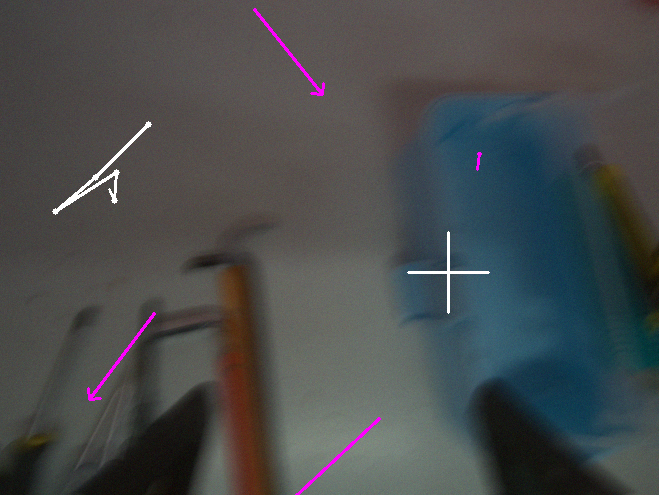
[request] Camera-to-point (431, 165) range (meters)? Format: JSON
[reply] {"result_m": 0.195}
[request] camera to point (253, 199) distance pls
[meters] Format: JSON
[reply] {"result_m": 0.234}
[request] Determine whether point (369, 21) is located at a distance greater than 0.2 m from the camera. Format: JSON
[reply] {"result": true}
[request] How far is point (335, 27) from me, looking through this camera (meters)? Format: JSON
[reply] {"result_m": 0.269}
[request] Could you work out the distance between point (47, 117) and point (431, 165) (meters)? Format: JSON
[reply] {"result_m": 0.281}
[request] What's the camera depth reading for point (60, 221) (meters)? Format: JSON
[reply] {"result_m": 0.205}
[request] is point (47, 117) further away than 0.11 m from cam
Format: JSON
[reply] {"result": true}
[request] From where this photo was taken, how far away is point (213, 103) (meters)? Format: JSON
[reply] {"result_m": 0.236}
